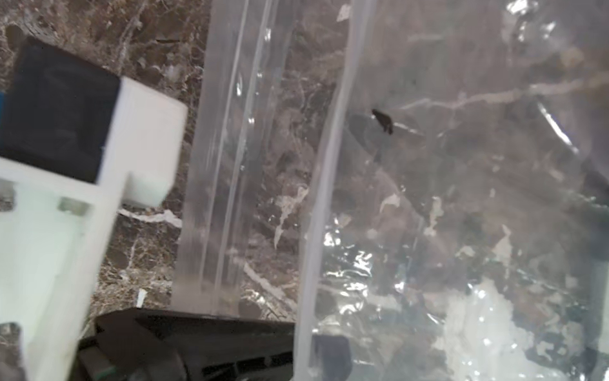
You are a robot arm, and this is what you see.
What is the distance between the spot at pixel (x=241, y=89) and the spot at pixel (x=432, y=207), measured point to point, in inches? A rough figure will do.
They're about 5 in apart.
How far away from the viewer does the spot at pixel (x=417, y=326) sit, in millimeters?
It's 226 mm away.
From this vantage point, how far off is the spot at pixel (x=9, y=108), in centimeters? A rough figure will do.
Somewhere near 11 cm.
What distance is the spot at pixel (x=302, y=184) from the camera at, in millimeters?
Looks like 252 mm.
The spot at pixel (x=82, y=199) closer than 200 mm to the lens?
yes
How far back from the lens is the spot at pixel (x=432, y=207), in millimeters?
It's roughly 229 mm from the lens.
